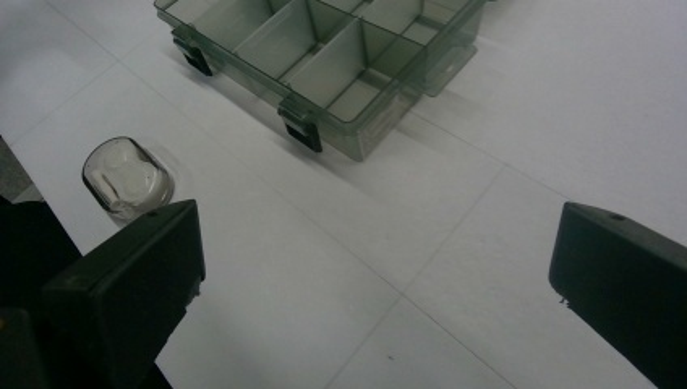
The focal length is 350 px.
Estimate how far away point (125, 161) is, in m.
0.222
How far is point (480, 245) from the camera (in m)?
0.177
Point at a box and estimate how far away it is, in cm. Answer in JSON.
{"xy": [127, 177], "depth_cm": 21.6}
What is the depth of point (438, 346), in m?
0.160
